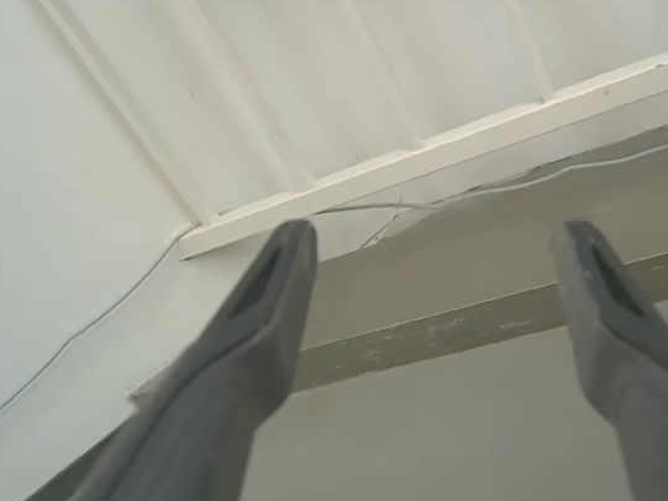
(1) Need to know the nearer one: the spot at pixel (16,262) or the spot at pixel (558,446).
Solution: The spot at pixel (558,446)
(2) I'd like the distance from the camera to the spot at pixel (529,307). Report lengths in metres. Round it.
Solution: 0.79m
(3) Range to the spot at pixel (394,479), in metres? Round it.
Solution: 0.75m
